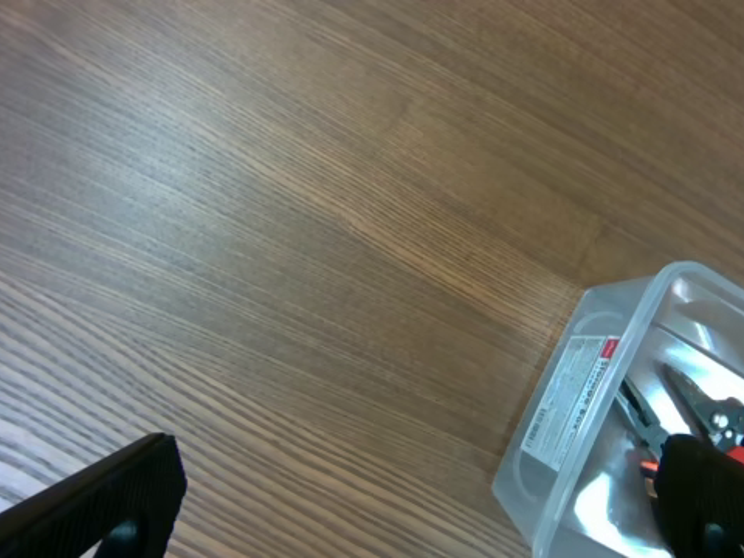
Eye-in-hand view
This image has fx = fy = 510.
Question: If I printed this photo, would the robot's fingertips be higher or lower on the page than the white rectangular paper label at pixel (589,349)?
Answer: lower

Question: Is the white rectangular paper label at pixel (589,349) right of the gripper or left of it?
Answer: right

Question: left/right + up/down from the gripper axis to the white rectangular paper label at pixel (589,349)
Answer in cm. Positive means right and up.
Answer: [9.8, -9.4]

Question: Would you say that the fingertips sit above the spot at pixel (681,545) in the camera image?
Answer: yes

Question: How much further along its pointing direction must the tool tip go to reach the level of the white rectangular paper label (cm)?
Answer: 17.6

